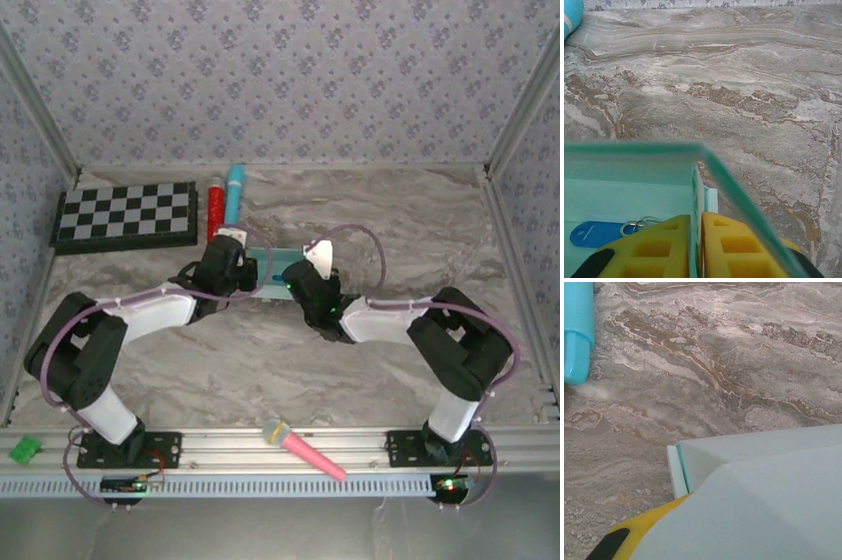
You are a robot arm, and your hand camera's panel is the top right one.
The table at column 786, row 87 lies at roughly two hundred sixty-four millimetres from the camera.
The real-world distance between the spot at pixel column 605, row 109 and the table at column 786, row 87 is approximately two hundred six millimetres.
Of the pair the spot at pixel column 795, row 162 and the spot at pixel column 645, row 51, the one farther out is the spot at pixel column 645, row 51.
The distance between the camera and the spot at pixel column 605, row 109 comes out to two hundred forty-three millimetres.
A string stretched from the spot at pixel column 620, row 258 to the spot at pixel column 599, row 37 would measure three hundred forty-eight millimetres.
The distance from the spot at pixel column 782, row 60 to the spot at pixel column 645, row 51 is one hundred eighty-one millimetres.
